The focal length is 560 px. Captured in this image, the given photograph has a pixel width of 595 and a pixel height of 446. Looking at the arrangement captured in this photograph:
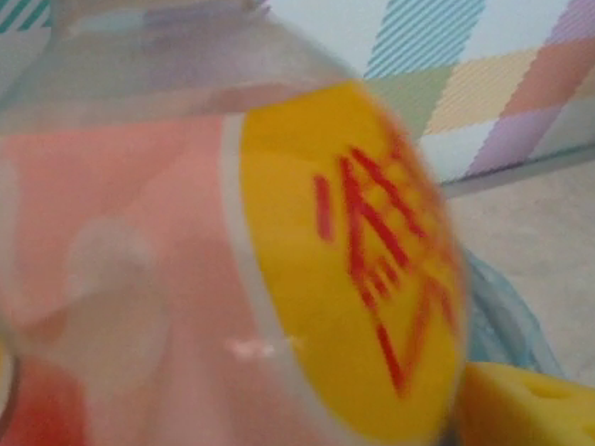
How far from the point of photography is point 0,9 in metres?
0.264

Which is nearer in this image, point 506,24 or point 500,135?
point 506,24

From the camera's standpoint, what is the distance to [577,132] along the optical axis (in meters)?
0.664

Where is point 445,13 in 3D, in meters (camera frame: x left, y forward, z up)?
(-0.107, 0.408, 0.152)

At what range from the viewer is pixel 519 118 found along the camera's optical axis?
0.581 m

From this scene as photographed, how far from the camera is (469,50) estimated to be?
0.455 m

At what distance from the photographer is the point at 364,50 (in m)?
0.404

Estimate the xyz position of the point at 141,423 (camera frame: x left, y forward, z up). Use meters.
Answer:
(0.016, 0.056, -0.020)

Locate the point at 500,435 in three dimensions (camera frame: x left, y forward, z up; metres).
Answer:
(-0.029, 0.086, -0.030)

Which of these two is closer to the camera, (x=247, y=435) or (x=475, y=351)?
(x=247, y=435)

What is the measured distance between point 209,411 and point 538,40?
50.7 centimetres

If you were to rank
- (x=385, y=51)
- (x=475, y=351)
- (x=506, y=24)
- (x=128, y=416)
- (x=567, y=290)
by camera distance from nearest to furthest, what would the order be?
1. (x=128, y=416)
2. (x=475, y=351)
3. (x=385, y=51)
4. (x=506, y=24)
5. (x=567, y=290)

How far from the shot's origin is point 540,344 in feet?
0.626

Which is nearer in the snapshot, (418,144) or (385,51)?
(385,51)

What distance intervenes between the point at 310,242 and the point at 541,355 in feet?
0.503

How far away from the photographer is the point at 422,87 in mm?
472

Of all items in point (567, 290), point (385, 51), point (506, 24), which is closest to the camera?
point (385, 51)

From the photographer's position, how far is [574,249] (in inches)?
23.23

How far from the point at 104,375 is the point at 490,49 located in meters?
0.472

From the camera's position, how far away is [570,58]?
20.79 inches

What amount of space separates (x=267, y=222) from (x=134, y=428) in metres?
0.025

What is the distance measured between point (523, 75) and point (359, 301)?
0.515m

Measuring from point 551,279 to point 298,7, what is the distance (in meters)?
0.374
